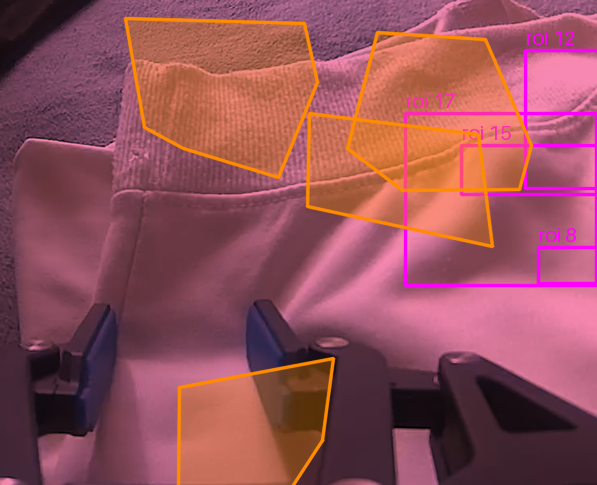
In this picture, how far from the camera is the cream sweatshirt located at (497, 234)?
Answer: 15.1 centimetres
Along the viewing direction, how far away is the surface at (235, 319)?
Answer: 15.1 centimetres
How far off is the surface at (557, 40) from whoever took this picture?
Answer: 20.5 centimetres
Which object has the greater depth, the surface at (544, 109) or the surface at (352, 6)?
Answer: The surface at (352, 6)
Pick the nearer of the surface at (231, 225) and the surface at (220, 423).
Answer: The surface at (220, 423)
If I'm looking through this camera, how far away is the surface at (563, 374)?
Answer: 12.4 centimetres
